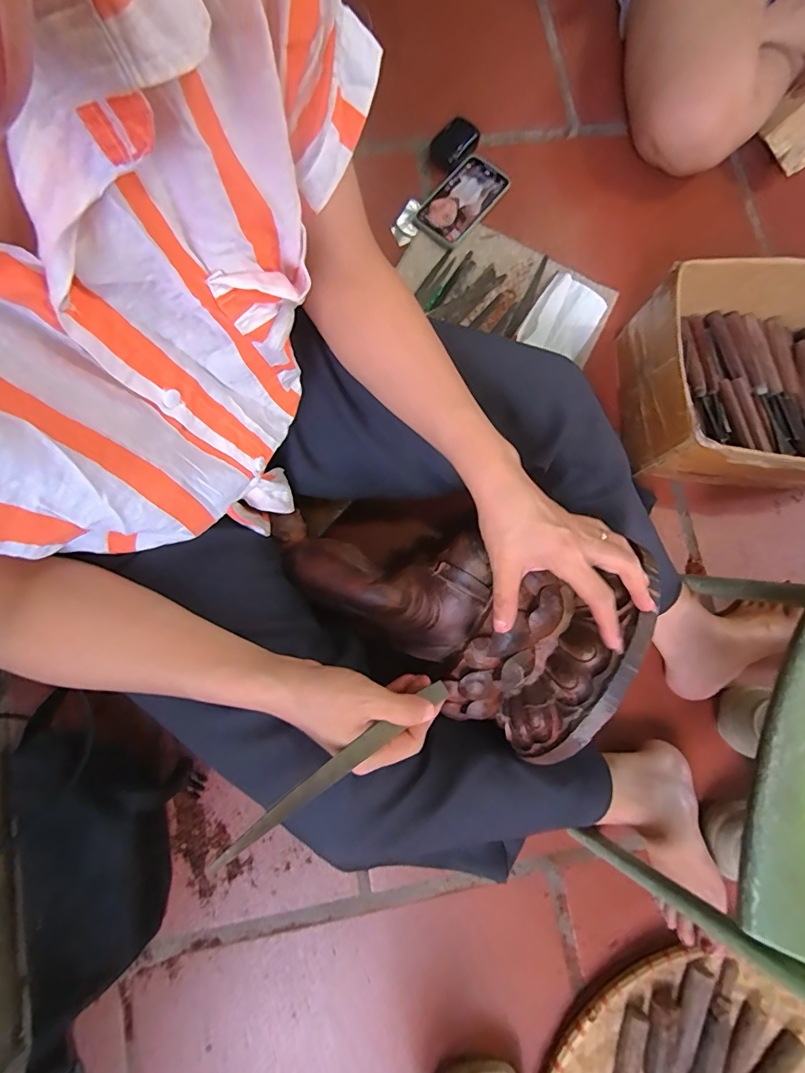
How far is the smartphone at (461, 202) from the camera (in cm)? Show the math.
Edge pixels: (493, 165), (430, 237)
Physical span across the view ≈ 14.5 cm
Apparent span = √((493 − 430)² + (237 − 165)²) = 96 px
Focal length ≈ 470 px
Distance from the camera = focal length × physical span / apparent span = 470 × 14.5 / 96 = 71.0 cm
